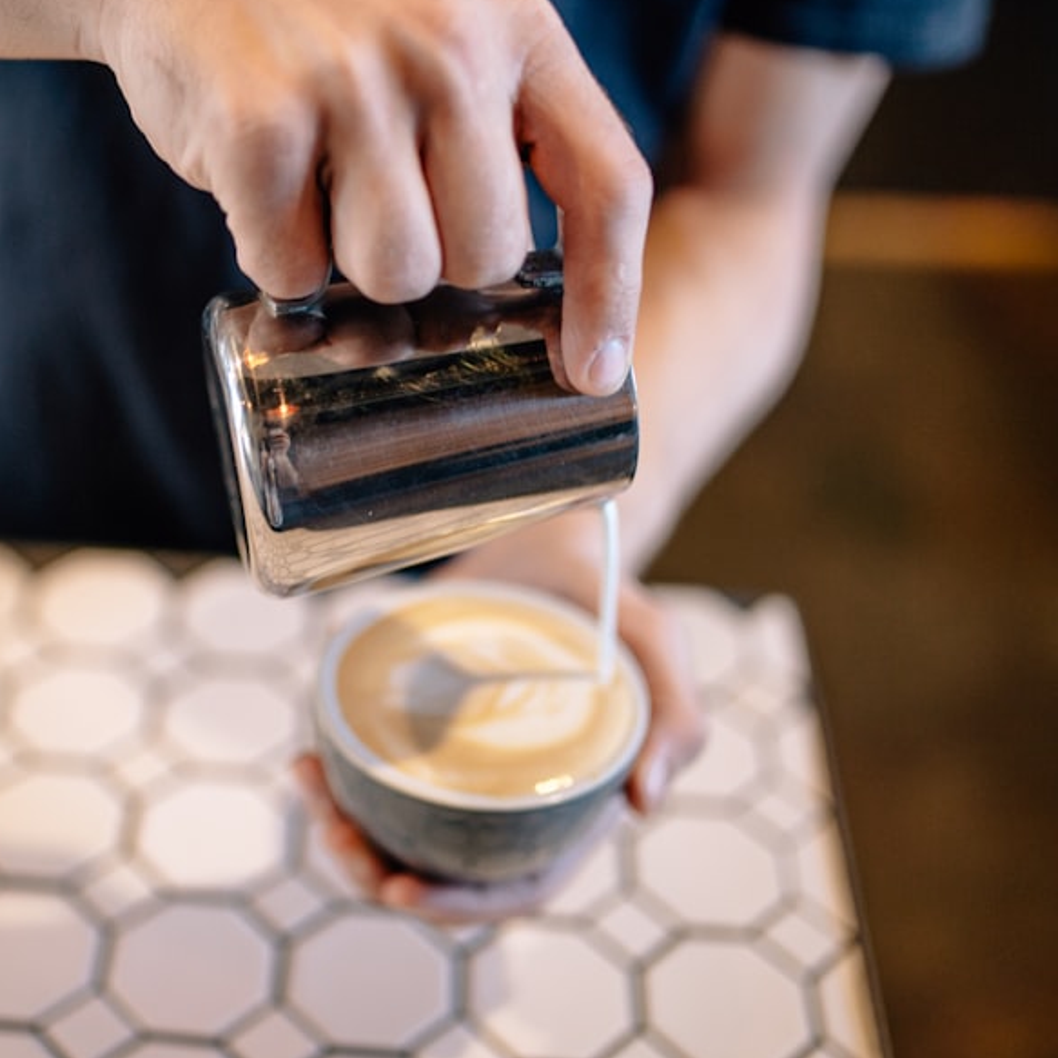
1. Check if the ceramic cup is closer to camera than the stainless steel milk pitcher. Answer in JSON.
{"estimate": false}
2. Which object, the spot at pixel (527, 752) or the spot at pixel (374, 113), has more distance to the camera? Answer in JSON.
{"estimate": "spot at pixel (527, 752)"}
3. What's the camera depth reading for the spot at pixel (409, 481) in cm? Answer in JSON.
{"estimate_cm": 49}
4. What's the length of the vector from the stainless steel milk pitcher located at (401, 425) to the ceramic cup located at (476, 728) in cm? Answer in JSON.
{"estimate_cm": 11}
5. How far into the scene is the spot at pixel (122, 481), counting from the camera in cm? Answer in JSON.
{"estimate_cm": 80}
